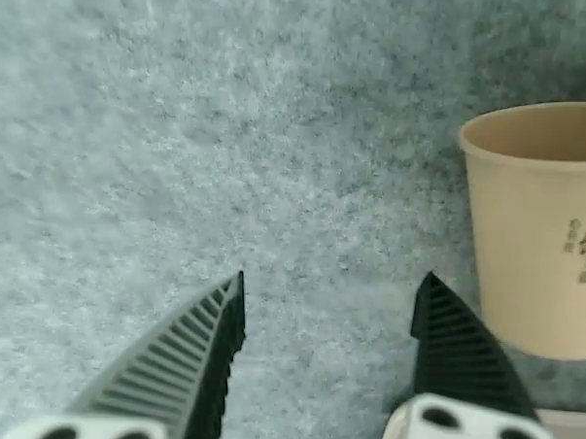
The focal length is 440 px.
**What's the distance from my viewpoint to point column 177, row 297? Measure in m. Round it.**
0.22 m.

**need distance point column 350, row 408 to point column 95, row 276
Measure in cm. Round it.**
15 cm.

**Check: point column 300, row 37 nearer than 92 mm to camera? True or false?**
False.

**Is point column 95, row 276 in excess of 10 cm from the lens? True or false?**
True.

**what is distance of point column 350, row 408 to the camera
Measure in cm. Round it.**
24 cm.

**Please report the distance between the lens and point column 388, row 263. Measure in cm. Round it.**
21 cm.

